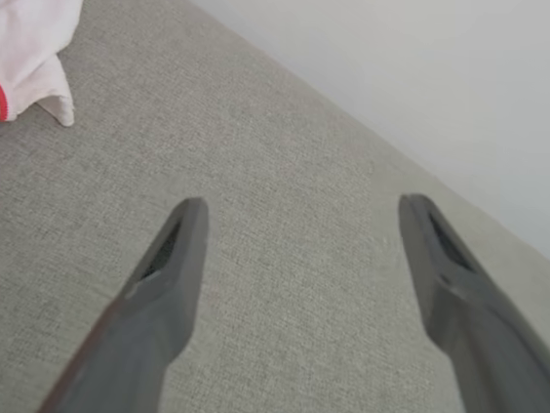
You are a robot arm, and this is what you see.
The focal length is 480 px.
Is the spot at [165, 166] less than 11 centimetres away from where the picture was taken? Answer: no
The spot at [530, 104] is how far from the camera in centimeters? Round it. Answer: 61 centimetres.
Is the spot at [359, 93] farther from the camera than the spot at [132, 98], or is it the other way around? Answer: The spot at [359, 93] is farther.
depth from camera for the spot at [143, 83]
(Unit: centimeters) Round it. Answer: 30 centimetres.
